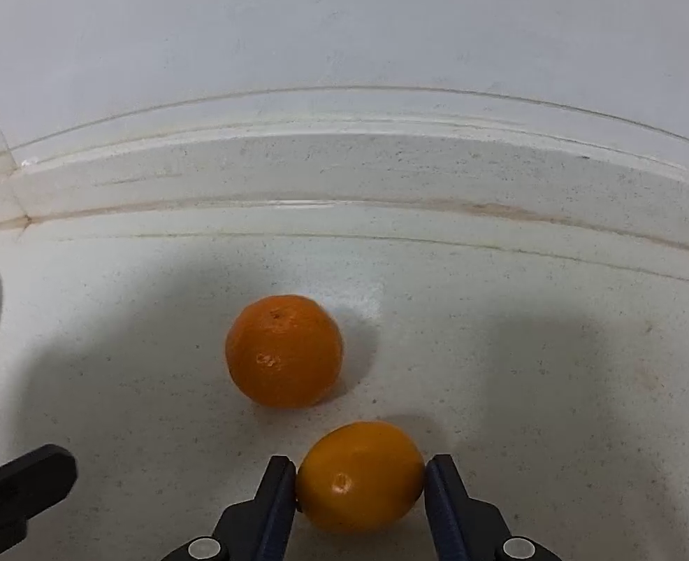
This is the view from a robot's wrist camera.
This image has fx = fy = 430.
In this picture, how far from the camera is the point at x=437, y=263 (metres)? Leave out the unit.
0.198
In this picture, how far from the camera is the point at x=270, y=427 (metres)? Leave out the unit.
0.146
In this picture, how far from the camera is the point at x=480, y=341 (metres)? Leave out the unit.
0.165
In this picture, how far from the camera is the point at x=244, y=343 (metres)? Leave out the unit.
0.137
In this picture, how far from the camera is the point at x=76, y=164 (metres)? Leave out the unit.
0.243
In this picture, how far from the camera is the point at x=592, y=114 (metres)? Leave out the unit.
0.181
